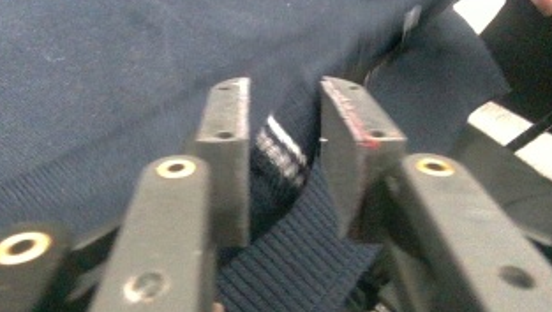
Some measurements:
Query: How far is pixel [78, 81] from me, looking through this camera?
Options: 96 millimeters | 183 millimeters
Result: 183 millimeters
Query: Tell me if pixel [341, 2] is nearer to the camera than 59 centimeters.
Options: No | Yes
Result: Yes
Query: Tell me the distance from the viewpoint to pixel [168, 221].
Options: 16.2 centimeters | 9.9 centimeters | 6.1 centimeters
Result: 6.1 centimeters
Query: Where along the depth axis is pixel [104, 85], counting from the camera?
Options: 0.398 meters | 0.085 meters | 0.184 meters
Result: 0.184 meters
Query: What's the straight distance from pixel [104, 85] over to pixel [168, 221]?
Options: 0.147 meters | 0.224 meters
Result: 0.147 meters
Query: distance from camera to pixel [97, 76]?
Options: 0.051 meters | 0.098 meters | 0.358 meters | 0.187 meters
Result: 0.187 meters
